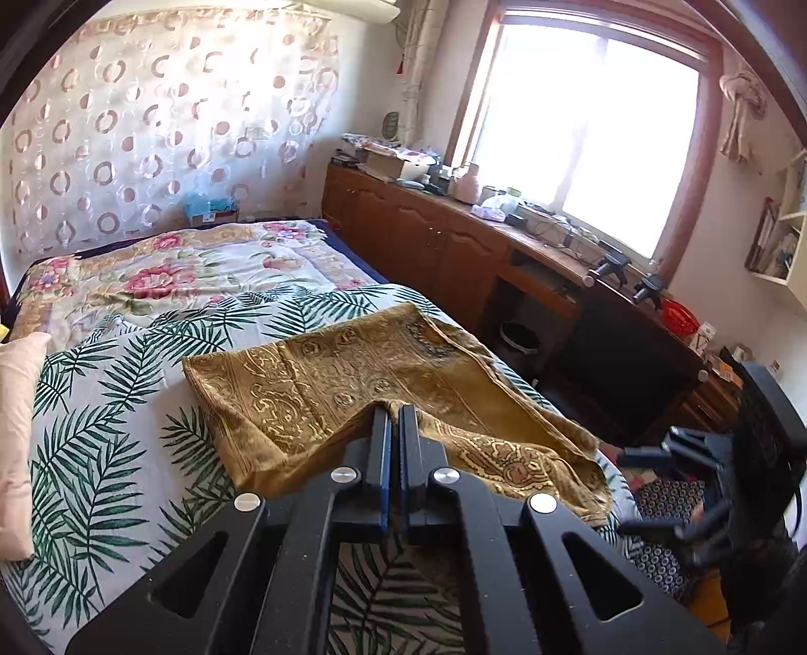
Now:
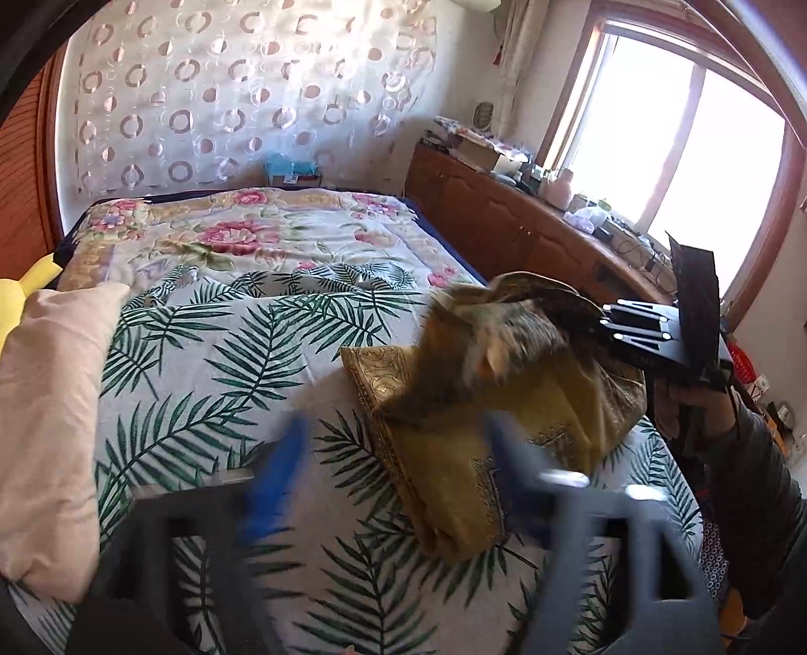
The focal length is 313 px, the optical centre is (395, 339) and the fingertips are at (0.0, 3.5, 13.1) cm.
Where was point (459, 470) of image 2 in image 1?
[246, 441]
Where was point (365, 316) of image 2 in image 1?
[215, 332]
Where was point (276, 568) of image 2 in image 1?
[129, 523]
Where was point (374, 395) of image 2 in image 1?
[203, 392]
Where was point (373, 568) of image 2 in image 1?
[194, 526]
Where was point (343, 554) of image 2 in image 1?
[174, 514]
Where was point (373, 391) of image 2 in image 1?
[202, 390]
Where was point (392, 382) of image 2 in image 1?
[218, 382]
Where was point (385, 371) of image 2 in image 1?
[214, 373]
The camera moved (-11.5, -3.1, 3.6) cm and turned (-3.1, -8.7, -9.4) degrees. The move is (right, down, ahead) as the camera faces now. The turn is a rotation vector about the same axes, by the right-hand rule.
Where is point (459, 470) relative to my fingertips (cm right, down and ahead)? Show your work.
In image 1: (246, 441)
Lens distortion: too large to triangulate
Depth by eye ≈ 16.4 cm
Right of the camera ≈ 3.6 cm
Down from the camera ≈ 7.5 cm
Offset = (right, down, depth) - fingertips = (3.6, 7.5, 16.4) - (0.0, 3.5, 13.1) = (3.6, 4.0, 3.3) cm
Between the fingers? no
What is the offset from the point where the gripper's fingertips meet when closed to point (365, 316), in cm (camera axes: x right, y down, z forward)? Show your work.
In image 1: (215, 332)
Lens distortion: too large to triangulate
Depth by eye ≈ 28.2 cm
Right of the camera = (x - centre x) · depth / focal length = (365 - 395) · 28.2 / 313 = -2.7 cm
Down from the camera = (y - centre y) · depth / focal length = (316 - 339) · 28.2 / 313 = -2.1 cm
Offset = (right, down, depth) - fingertips = (-2.7, -2.1, 28.2) - (0.0, 3.5, 13.1) = (-2.7, -5.6, 15.1) cm
Between the fingers? no
